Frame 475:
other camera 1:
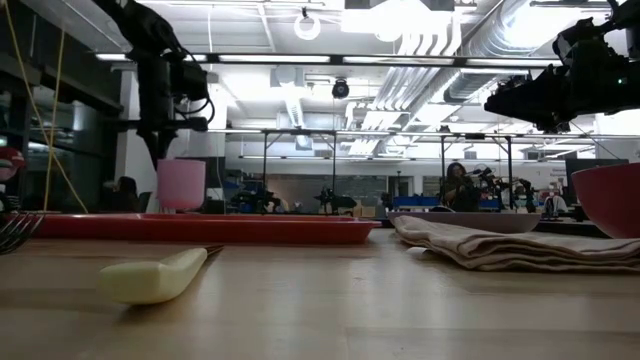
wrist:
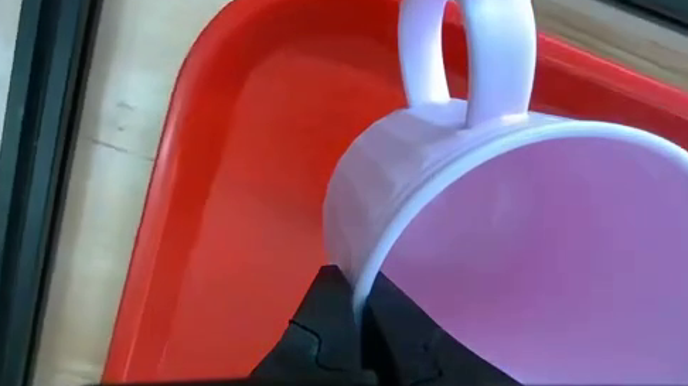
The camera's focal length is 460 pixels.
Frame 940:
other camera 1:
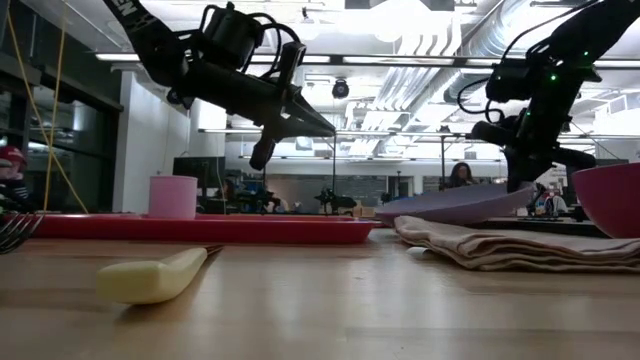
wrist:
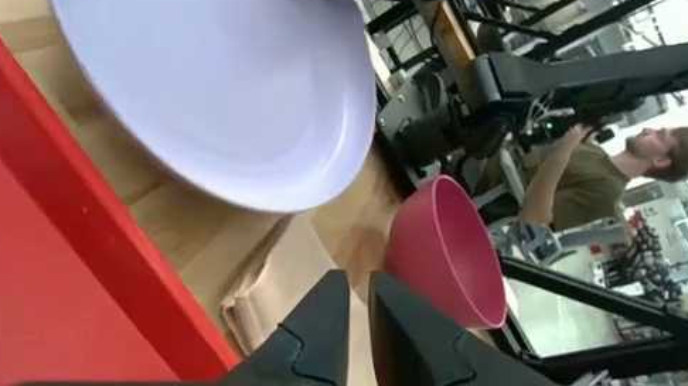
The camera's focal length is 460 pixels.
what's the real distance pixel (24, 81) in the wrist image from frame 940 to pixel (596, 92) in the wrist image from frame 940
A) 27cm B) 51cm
B) 51cm

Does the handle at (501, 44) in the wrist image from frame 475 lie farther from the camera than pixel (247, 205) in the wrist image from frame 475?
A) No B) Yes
A) No

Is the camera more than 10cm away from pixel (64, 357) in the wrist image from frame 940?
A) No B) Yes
B) Yes

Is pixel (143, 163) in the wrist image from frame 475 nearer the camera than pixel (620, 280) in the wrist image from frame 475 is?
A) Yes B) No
B) No

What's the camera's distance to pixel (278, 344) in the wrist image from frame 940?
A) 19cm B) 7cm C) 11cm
B) 7cm

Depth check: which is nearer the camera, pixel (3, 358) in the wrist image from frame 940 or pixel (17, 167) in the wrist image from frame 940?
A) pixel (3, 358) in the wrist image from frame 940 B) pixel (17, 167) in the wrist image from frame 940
A) pixel (3, 358) in the wrist image from frame 940

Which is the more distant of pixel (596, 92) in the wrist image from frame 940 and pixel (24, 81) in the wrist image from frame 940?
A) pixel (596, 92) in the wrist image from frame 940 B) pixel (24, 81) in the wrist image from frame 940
A) pixel (596, 92) in the wrist image from frame 940

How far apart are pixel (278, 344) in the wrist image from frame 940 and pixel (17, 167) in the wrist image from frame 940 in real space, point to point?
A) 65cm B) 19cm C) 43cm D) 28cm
B) 19cm

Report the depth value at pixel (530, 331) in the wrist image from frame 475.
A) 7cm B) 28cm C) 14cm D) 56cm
C) 14cm

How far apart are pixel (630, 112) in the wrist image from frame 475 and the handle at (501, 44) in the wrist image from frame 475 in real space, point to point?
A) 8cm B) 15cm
B) 15cm

